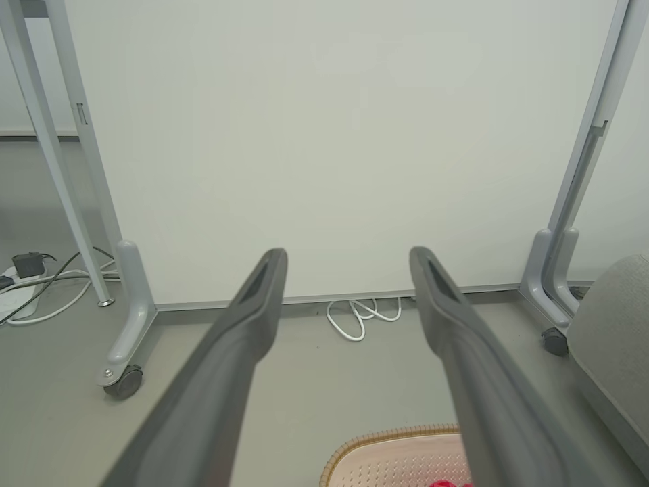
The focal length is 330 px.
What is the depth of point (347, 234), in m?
0.732
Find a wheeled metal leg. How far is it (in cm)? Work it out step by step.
Pixel: (117, 377)
Edge pixels: (118, 397), (139, 253)
Size in pixels = √((139 - 118)² + (397 - 253)²) = 146 px
Physical size ≈ 27.6 cm
Distance from the camera = focal length · physical size / size in pixels = 330 · 27.6 / 146 = 62.4 cm
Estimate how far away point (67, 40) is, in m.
0.497
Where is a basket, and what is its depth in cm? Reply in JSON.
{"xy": [409, 457], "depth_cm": 44.1}
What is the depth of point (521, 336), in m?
0.812
